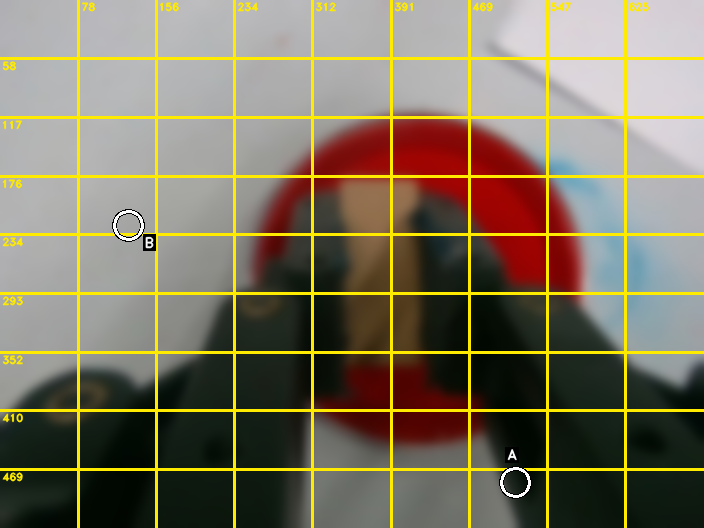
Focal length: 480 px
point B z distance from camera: 12.6 centimeters
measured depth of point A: 7.2 centimeters
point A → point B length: 10.9 centimeters
